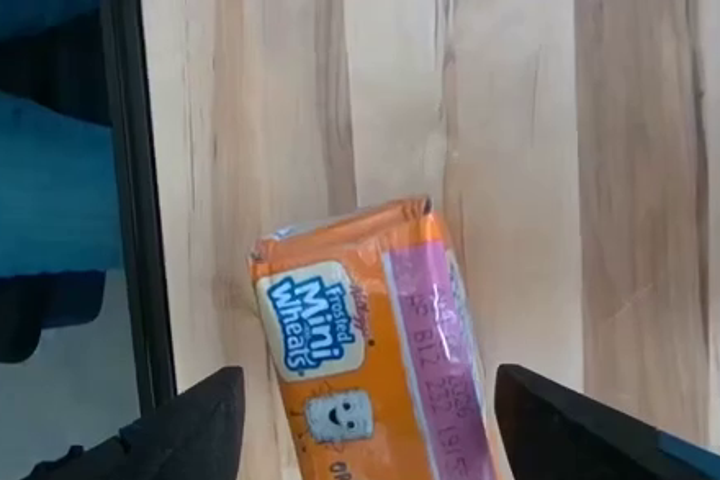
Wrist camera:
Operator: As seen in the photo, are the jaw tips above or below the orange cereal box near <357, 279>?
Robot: The jaw tips appear below the orange cereal box near <357, 279> in the photo.
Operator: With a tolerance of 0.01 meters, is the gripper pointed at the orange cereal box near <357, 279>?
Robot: nope
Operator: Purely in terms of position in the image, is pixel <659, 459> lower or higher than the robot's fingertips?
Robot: In the image, pixel <659, 459> appears lower than the robot's fingertips.
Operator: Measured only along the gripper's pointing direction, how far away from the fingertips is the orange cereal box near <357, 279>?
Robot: 5 millimeters ahead.
